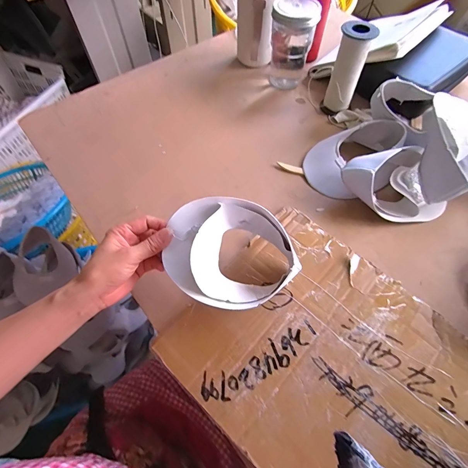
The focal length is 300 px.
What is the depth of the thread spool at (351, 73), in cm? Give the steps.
Endpoints: (364, 21), (326, 113)
Actual size ≈ 17.7 cm
Size in pixels = sqrt((364 - 326)^2 + (113 - 21)^2) = 100 px
Depth = focal length * actual size / size in pixels = 300 * 17.7 / 100 = 53.1 cm
